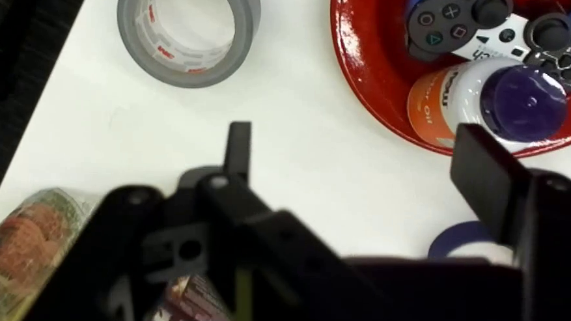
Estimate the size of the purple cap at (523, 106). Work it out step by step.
Actual span ≈ 4.4 cm
Endpoints: (523, 65), (523, 141)
Span in the image = 141 - 65 = 76 px
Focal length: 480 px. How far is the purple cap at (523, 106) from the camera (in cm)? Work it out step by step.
Distance from the camera = focal length * actual span / span in the image = 480 * 4.4 / 76 = 27.8 cm
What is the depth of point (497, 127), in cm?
28.1
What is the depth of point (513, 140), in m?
0.283
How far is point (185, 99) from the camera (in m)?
0.434
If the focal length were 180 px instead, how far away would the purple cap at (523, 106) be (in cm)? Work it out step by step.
Distance from the camera = focal length * actual span / span in the image = 180 * 4.4 / 76 = 10.4 cm
